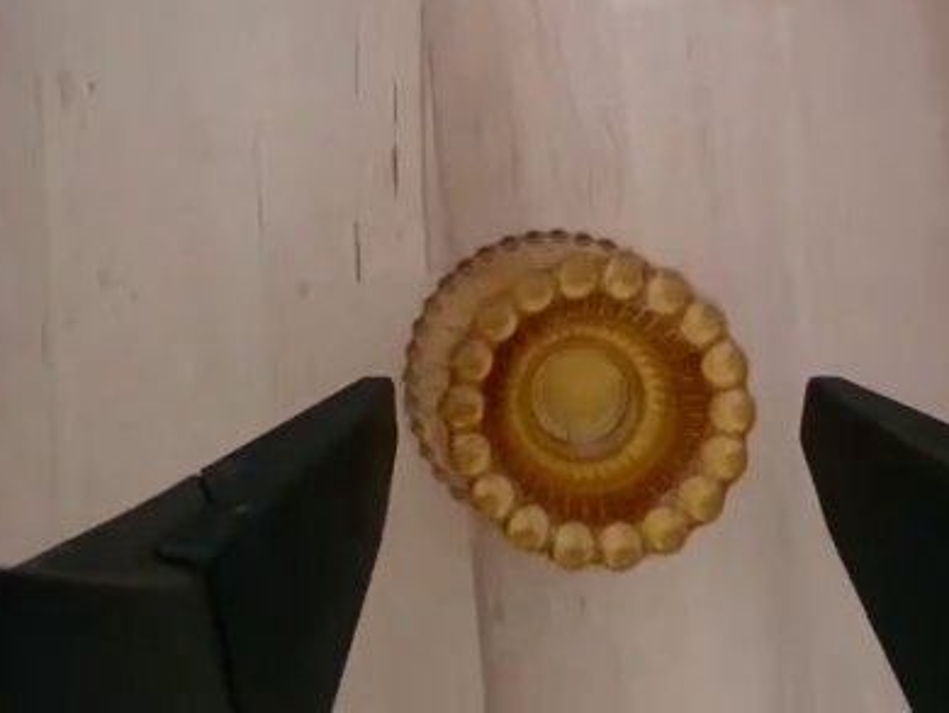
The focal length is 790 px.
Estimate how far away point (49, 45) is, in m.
0.19
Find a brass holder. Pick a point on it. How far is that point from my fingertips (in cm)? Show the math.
Where the fingertips would meet: at (607, 421), depth ≈ 11.0 cm
Brass holder: at (580, 405), depth ≈ 9.9 cm
Ahead = object depth - fingertip depth = 9.9 - 11.0 = -1.1 cm
Right of the fingertips ≈ -0.4 cm
Down from the fingertips ≈ -0.4 cm
Straight-line distance = sqrt(ahead^2 + right^2 + down^2) = sqrt((-1.1)^2 + (-0.4)^2 + (-0.4)^2) = 1.2 cm
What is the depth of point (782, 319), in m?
0.19
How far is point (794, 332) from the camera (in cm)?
18.9
